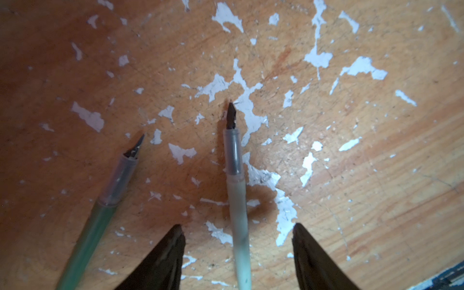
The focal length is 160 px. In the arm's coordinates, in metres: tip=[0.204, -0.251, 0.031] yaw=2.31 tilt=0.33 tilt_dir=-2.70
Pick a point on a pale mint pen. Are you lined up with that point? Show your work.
Pale mint pen: at (238, 201)
Going straight down, the gripper lands at: (233, 222)
Offset right in the image ~ 0.003 m
Offset up in the image ~ 0.015 m
Image right, in the arm's axes = (cos(yaw), sin(yaw)) = (cos(2.31), sin(2.31)) = (-0.674, 0.739)
Image up, in the arm's axes = (-sin(yaw), cos(yaw)) = (-0.739, -0.674)
Move = offset right * image right + offset up * image up = 0.003 * (-0.674, 0.739) + 0.015 * (-0.739, -0.674) = (-0.013, -0.008) m
Target = tip + move = (0.204, -0.251) + (-0.013, -0.008) = (0.191, -0.259) m
Distance to move = sqrt((-0.013)**2 + (-0.008)**2) = 0.015 m
Lined up (within 0.02 m)? 0.015 < 0.02, so yes
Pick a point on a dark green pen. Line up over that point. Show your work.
Dark green pen: at (100, 213)
Going straight down, the gripper lands at: (233, 222)
Offset right in the image ~ -0.078 m
Offset up in the image ~ 0.011 m
Image right, in the arm's axes = (cos(yaw), sin(yaw)) = (cos(2.31), sin(2.31)) = (-0.674, 0.739)
Image up, in the arm's axes = (-sin(yaw), cos(yaw)) = (-0.739, -0.674)
Move = offset right * image right + offset up * image up = -0.078 * (-0.674, 0.739) + 0.011 * (-0.739, -0.674) = (0.044, -0.065) m
Target = tip + move = (0.204, -0.251) + (0.044, -0.065) = (0.248, -0.316) m
Distance to move = sqrt(0.044**2 + (-0.065)**2) = 0.078 m
Already lined up (within 0.02 m)? 0.078 >= 0.02, so no
